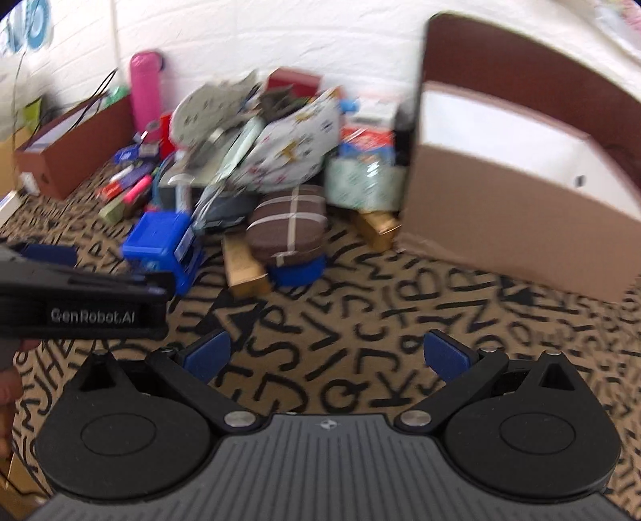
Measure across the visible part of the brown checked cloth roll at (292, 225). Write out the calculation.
Real size ≈ 5.9 cm
Edges: (247, 229), (325, 223)
Apparent size = sqrt((325 - 247)^2 + (229 - 223)^2) = 78 px
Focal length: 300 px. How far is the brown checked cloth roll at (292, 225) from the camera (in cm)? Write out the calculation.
Distance = focal length * real size / apparent size = 300 * 5.9 / 78 = 22.7 cm
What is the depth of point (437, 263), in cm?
28.8
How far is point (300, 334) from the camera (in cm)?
23.1
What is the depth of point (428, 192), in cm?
23.7
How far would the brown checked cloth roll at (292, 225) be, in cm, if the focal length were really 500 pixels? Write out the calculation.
Distance = focal length * real size / apparent size = 500 * 5.9 / 78 = 37.8 cm
